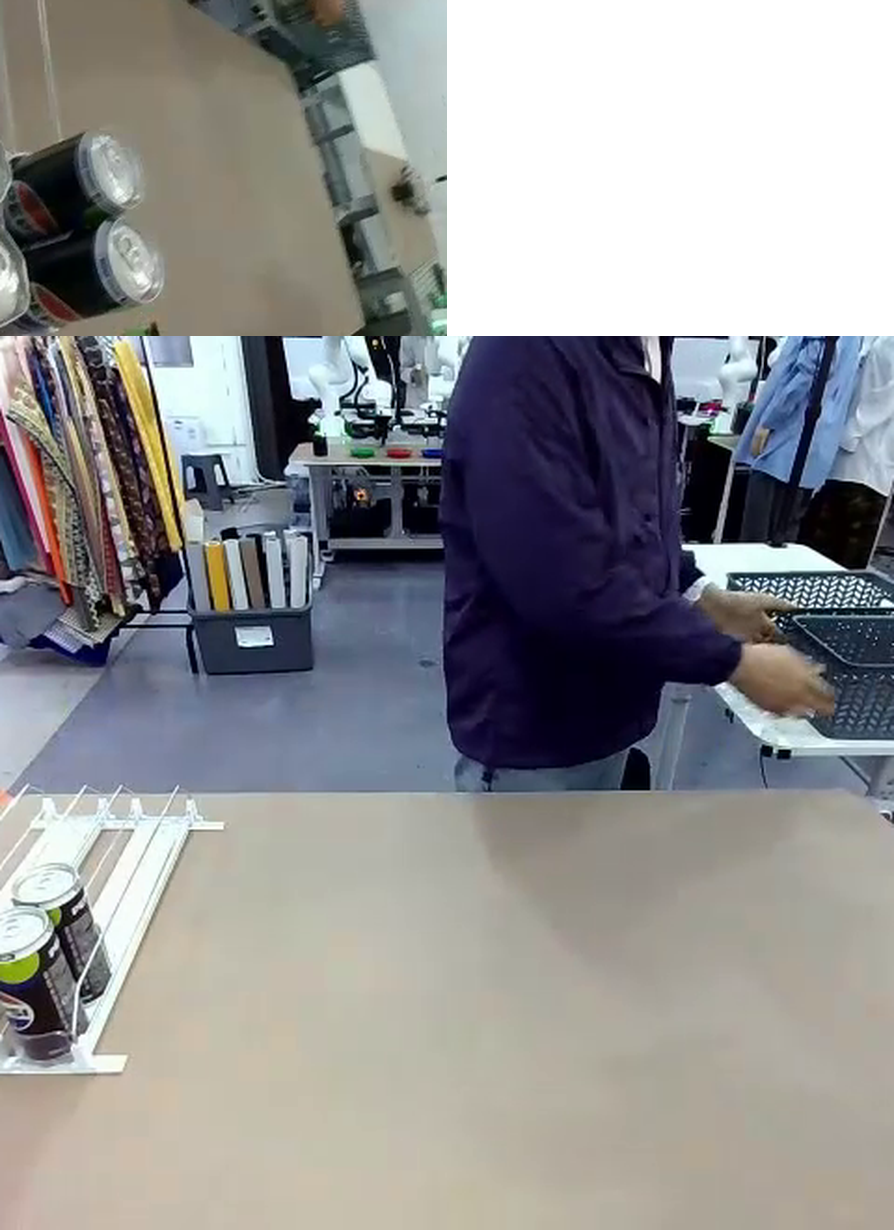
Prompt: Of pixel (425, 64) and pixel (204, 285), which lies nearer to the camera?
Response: pixel (204, 285)

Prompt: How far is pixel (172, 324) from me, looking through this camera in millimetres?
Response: 652

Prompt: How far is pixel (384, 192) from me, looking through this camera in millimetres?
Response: 2650

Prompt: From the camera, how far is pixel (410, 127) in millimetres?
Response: 4145

